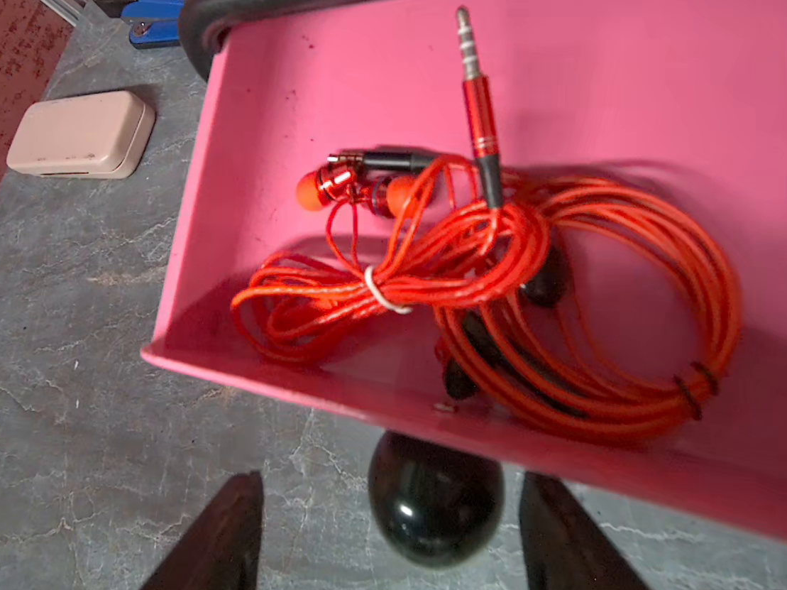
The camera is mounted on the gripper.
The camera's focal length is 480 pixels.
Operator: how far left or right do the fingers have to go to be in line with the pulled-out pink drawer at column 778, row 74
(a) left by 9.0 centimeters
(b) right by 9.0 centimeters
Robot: b
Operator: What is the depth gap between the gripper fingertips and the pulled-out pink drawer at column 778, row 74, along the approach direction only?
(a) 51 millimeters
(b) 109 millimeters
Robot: a
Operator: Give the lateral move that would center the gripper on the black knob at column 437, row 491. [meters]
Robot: Right by 0.012 meters.
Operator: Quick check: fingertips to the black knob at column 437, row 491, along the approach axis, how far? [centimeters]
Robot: 1.0 centimeters.
